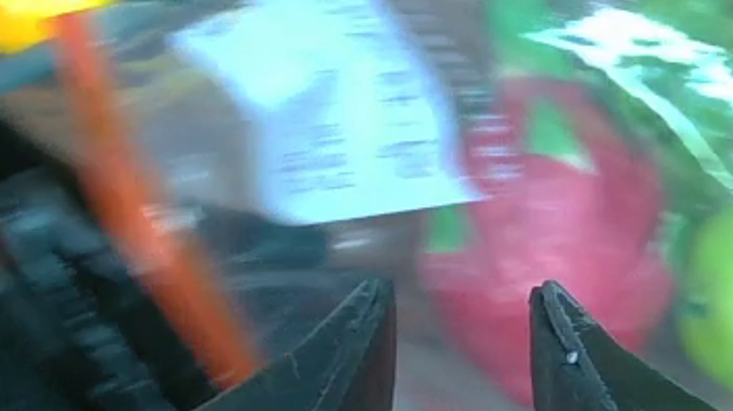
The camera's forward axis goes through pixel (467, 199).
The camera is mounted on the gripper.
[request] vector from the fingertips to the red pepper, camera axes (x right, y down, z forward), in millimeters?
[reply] (38, -10, 118)
